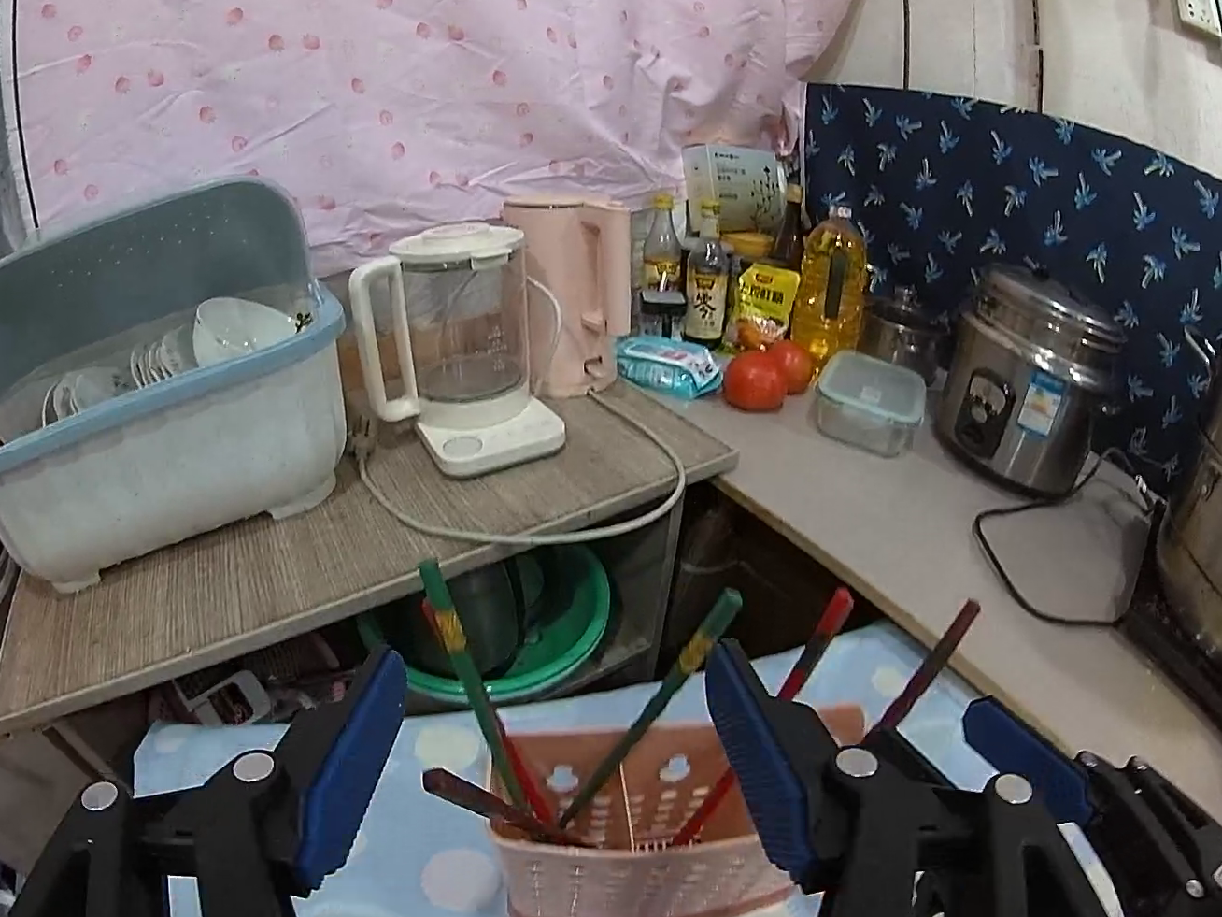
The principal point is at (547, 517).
Query: What are the camera-frame x, y, z coordinates of the blender jug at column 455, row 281, in centimetres? The axes are x right, y down, z forward.
Result: -9.2, -20.4, 51.3
Query: Tell me the x, y and z of the rice cooker as seen from the camera, in centimetres, with x right, y down, z forward.
Result: 56.3, -13.6, 49.3
